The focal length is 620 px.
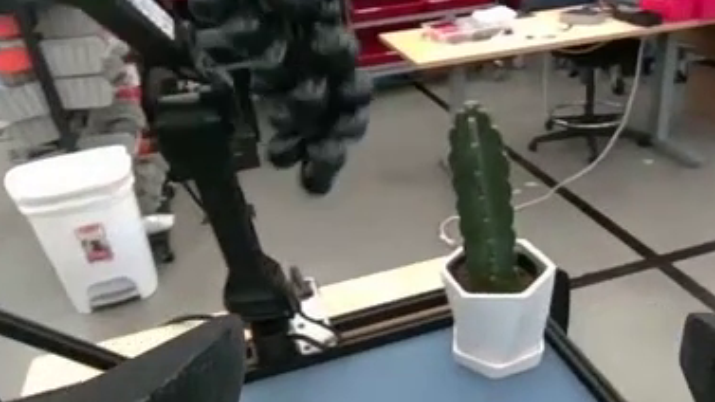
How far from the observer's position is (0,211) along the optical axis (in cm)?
358.0

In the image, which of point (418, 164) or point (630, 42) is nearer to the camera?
point (630, 42)

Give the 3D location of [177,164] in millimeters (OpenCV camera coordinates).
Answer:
(-185, -37, 652)

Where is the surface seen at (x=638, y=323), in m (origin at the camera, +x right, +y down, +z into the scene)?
(1.011, 0.440, 2.109)

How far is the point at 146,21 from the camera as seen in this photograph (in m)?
0.512

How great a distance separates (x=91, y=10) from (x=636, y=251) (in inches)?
98.74

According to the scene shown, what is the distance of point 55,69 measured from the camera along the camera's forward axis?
2631 mm

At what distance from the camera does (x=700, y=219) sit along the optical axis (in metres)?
2.686

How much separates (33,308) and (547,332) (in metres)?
2.418

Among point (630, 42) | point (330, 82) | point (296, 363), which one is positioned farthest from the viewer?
point (630, 42)

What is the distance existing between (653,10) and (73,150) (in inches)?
108.44

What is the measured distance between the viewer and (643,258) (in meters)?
2.473

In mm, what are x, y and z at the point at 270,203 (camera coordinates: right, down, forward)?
(-469, 20, 3408)

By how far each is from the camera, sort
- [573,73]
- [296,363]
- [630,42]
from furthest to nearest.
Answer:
[573,73], [630,42], [296,363]

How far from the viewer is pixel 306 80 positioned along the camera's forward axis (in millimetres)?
253

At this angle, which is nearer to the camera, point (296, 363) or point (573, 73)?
point (296, 363)

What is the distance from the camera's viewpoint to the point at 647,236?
2616 mm

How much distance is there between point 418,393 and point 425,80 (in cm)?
471.2

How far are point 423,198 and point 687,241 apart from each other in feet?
4.272

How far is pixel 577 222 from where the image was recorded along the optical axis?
9.185 ft

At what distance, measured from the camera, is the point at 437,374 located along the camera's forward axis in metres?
0.805

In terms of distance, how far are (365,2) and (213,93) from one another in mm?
4276

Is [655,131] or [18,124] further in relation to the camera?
[655,131]
